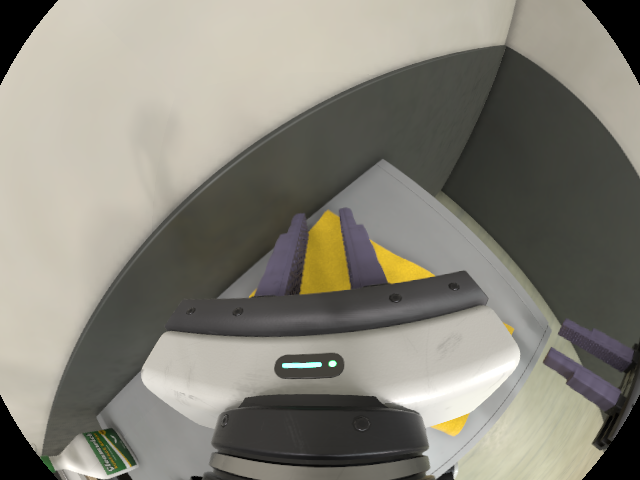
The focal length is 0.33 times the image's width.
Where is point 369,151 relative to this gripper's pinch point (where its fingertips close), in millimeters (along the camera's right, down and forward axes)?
(67, -109, 76)

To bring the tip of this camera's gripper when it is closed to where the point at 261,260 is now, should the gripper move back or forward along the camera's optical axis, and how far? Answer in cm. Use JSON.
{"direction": "forward", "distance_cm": 7.4}

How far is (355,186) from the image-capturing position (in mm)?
308

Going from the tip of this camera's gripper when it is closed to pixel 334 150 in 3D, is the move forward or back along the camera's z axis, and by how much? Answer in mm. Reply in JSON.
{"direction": "forward", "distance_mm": 22}

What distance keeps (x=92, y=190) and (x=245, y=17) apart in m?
0.147

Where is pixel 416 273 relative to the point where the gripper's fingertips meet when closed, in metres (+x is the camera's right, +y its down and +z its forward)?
(0.113, 0.058, 0.030)

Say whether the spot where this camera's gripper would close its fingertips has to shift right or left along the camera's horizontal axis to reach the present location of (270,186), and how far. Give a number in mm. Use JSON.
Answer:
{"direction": "left", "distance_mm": 52}

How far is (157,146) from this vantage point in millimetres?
103

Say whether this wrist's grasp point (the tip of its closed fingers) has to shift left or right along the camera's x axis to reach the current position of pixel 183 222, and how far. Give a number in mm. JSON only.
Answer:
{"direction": "left", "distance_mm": 117}

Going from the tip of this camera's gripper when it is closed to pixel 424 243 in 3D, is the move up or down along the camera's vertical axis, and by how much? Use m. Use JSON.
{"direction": "down", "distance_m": 0.022}

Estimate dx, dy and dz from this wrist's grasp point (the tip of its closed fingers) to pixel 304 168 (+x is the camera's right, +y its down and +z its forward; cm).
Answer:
(-2.0, -5.8, 1.1)

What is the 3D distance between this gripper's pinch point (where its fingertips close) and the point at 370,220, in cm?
10.1

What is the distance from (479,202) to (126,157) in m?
1.413

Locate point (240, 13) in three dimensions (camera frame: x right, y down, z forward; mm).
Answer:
(-48, -137, 70)

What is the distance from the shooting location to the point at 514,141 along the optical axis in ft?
1.927

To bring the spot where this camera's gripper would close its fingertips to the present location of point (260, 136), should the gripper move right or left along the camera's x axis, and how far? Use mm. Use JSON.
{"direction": "left", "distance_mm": 53}

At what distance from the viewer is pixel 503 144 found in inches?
25.55

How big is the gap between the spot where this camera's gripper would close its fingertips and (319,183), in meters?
0.073

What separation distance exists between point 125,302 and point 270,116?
0.226 meters

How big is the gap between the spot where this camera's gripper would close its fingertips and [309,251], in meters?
0.070
